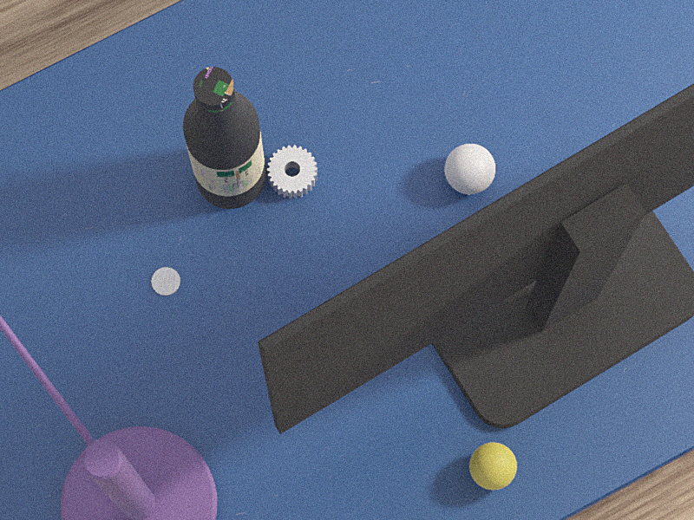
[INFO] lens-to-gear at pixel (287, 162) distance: 5.4 feet
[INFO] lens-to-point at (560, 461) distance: 5.2 feet
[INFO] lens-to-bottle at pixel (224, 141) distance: 4.9 feet
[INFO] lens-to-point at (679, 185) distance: 5.0 feet
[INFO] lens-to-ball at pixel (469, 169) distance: 5.3 feet
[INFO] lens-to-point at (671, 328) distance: 5.3 feet
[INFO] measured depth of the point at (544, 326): 5.2 feet
